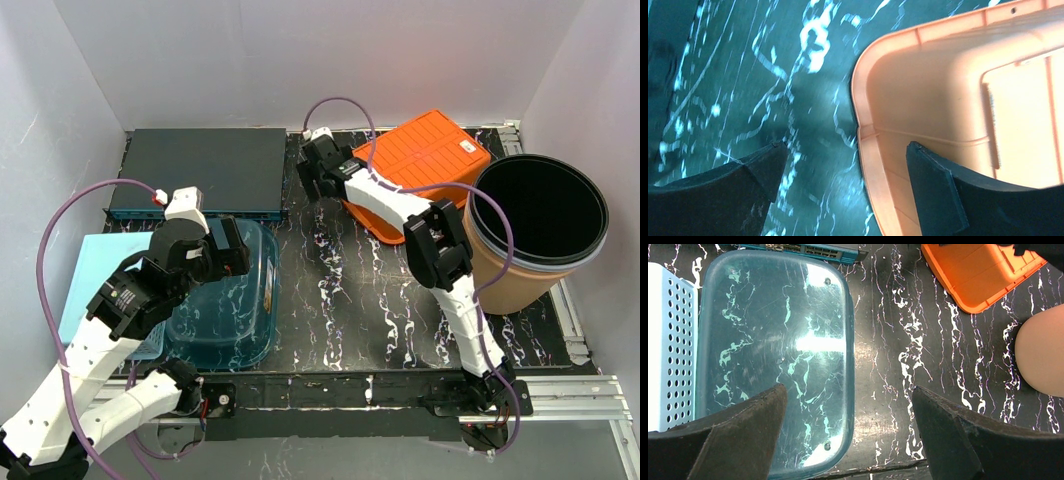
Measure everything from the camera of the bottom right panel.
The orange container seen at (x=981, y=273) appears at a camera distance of 39.3 cm.
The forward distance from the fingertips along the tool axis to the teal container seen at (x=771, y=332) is 19.3 cm.
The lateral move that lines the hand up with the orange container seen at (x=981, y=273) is 24.4 cm to the right.
